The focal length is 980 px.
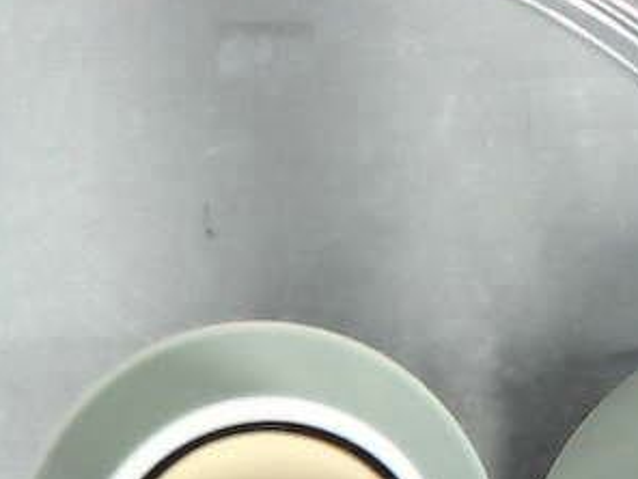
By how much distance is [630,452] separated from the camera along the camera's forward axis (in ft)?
1.065

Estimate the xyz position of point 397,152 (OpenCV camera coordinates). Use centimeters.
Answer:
(3.5, -3.9, 44.7)

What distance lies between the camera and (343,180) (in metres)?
0.442

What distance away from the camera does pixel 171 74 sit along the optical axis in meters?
0.452

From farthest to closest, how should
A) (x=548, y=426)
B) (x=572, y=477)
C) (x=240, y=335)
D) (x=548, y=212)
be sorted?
(x=548, y=212), (x=548, y=426), (x=572, y=477), (x=240, y=335)

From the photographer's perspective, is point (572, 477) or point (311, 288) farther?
point (311, 288)

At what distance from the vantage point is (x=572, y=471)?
366mm

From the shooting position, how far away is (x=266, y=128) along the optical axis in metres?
0.447

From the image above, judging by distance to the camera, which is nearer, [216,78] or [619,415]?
[619,415]

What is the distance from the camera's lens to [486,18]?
46.9 centimetres

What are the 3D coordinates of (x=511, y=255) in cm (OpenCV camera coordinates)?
(8.5, 0.7, 43.6)

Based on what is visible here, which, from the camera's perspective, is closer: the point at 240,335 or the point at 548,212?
the point at 240,335

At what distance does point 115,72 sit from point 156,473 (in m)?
0.365

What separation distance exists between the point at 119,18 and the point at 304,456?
38.1 centimetres

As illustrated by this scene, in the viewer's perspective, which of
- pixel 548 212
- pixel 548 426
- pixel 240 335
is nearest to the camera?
pixel 240 335

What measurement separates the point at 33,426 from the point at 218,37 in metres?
0.194

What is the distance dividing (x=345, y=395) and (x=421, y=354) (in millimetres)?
297

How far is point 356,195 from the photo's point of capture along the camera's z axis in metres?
0.440

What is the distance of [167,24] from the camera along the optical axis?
1.506 ft

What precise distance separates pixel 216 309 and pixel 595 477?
171 mm

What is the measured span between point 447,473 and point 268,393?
0.106 ft

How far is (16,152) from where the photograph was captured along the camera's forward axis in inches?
17.19

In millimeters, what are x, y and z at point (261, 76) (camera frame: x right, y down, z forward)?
(-26, -74, 455)
